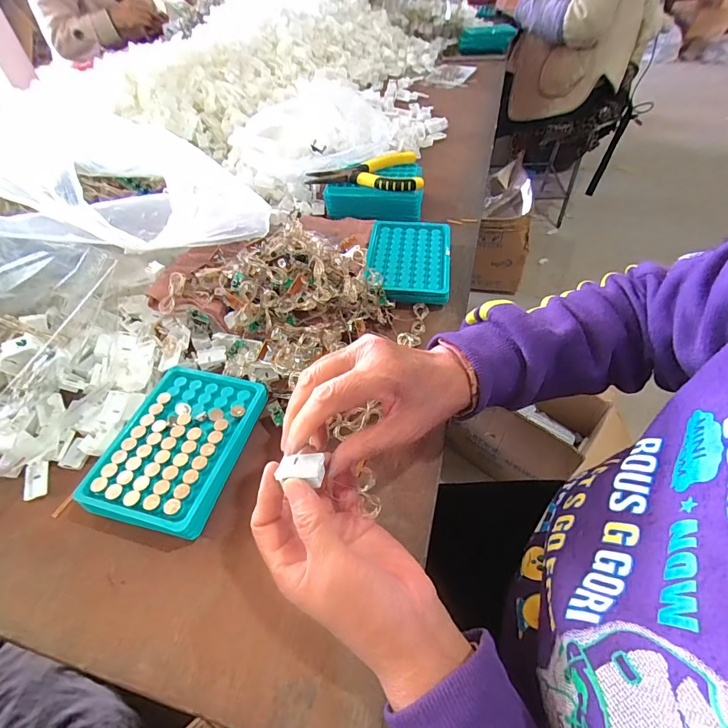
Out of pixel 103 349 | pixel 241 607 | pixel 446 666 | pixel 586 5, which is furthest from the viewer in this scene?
pixel 586 5

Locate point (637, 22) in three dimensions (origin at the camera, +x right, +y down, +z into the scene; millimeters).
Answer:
(1026, -1278, 1522)

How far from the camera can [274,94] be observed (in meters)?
0.780

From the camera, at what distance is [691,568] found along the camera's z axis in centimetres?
19.2

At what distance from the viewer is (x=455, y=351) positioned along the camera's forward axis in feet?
0.949

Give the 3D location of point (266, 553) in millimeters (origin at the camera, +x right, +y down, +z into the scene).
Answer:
(-59, 114, 242)

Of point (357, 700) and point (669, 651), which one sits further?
point (357, 700)

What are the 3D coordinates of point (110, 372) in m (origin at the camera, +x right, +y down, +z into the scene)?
(-0.234, 0.008, 0.371)

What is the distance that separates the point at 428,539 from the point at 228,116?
2.530 ft

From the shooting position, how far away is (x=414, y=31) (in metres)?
1.122

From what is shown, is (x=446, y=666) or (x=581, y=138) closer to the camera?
(x=446, y=666)

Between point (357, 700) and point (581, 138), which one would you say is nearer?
point (357, 700)

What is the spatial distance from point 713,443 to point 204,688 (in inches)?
12.44

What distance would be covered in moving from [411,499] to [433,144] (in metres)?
0.665

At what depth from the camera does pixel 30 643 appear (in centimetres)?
25.6

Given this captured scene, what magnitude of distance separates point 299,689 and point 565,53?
179.3cm

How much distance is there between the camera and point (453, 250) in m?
0.516

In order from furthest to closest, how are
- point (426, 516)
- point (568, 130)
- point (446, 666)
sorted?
1. point (568, 130)
2. point (426, 516)
3. point (446, 666)

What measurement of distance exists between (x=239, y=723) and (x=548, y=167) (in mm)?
2402

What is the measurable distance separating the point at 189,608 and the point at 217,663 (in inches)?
1.55

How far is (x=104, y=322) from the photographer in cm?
42.6

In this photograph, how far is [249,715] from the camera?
0.226 m

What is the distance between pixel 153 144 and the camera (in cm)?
42.9
